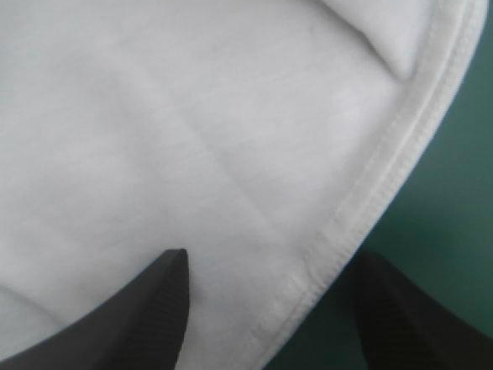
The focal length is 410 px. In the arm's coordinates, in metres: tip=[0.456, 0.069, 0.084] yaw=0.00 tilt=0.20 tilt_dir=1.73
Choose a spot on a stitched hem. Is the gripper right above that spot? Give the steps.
Stitched hem: at (369, 200)
Going straight down, the gripper lands at: (272, 280)
Gap right in the picture ≈ 0.026 m
Gap up in the picture ≈ 0.026 m
Picture right, in the arm's axes = (cos(yaw), sin(yaw)) = (cos(0.00), sin(0.00)) = (1.000, 0.000)
Picture up, in the arm's axes = (-sin(yaw), cos(yaw)) = (0.000, 1.000)
Move = gap right × picture right + gap up × picture up = 0.026 × (1.000, 0.000) + 0.026 × (0.000, 1.000) = (0.026, 0.026) m
New position = tip + move = (0.456, 0.069) + (0.026, 0.026) = (0.482, 0.095) m
Distance to move = √(0.026² + 0.026²) = 0.037 m
Lined up (within 0.02 m)? 0.037 ≥ 0.02, so no
